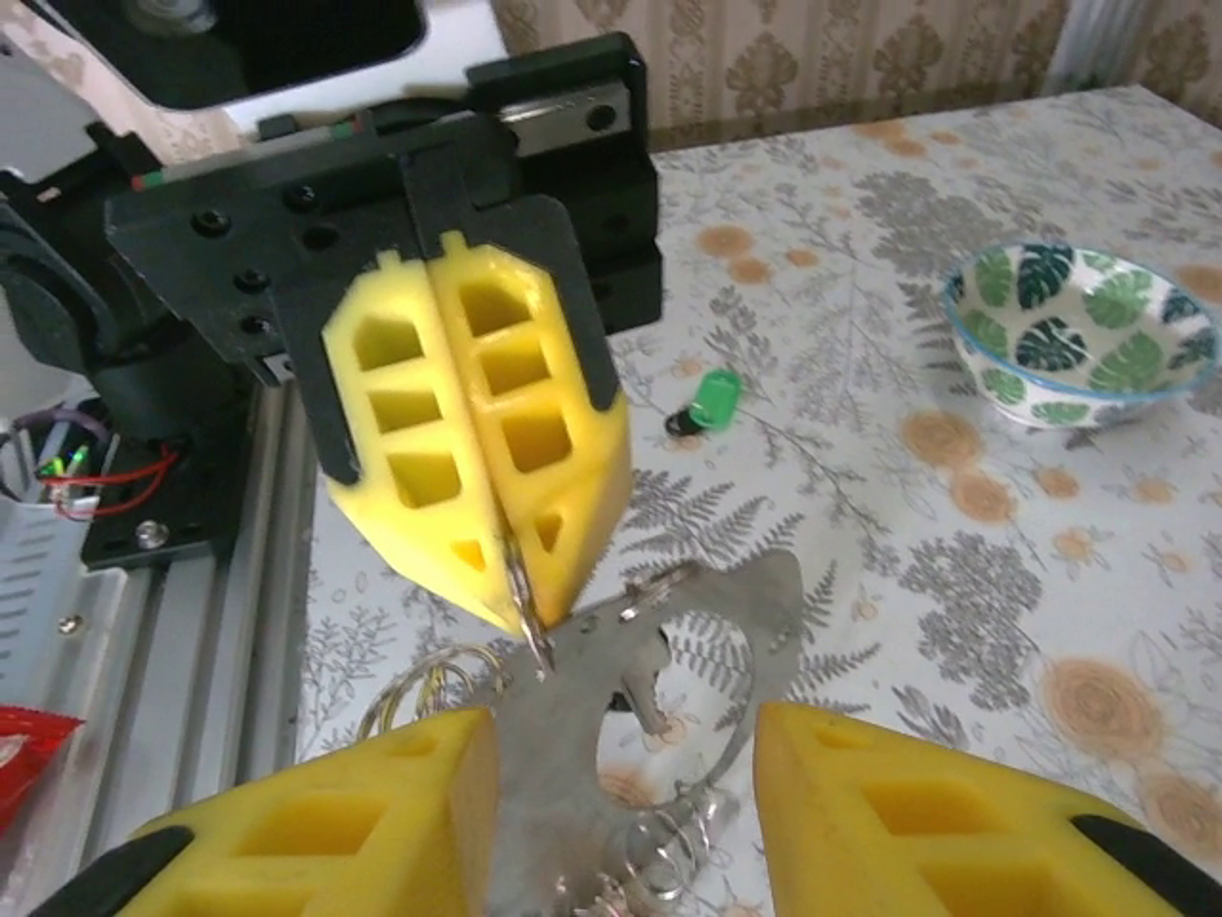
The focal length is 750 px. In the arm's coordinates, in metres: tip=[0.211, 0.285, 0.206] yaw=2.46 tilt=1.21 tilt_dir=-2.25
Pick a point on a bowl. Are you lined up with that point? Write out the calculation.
Bowl: pixel (1079, 335)
Where the gripper would land if lowered straight down: below the picture
Offset right in the picture ≈ 0.253 m
Offset up in the picture ≈ 0.288 m
Picture right, in the arm's axes = (cos(yaw), sin(yaw)) = (cos(2.46), sin(2.46)) = (-0.777, 0.630)
Picture up, in the arm's axes = (-sin(yaw), cos(yaw)) = (-0.630, -0.777)
Move = offset right × picture right + offset up × picture up = 0.253 × (-0.777, 0.630) + 0.288 × (-0.630, -0.777) = (-0.378, -0.064) m
Target = tip + move = (0.211, 0.285) + (-0.378, -0.064) = (-0.167, 0.221) m
Length of the move = √((-0.378)² + (-0.064)²) = 0.383 m
Lined up (within 0.02 m)? 0.383 ≥ 0.02, so no
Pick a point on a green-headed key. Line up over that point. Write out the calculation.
Green-headed key: pixel (713, 400)
Where the gripper would land if lowered straight down: below the picture
Offset right in the picture ≈ 0.049 m
Offset up in the picture ≈ 0.261 m
Picture right, in the arm's axes = (cos(yaw), sin(yaw)) = (cos(2.46), sin(2.46)) = (-0.777, 0.630)
Picture up, in the arm's axes = (-sin(yaw), cos(yaw)) = (-0.630, -0.777)
Move = offset right × picture right + offset up × picture up = 0.049 × (-0.777, 0.630) + 0.261 × (-0.630, -0.777) = (-0.203, -0.172) m
Target = tip + move = (0.211, 0.285) + (-0.203, -0.172) = (0.008, 0.113) m
Length of the move = √((-0.203)² + (-0.172)²) = 0.266 m
Lined up before moving (within 0.02 m)? 0.266 ≥ 0.02, so no
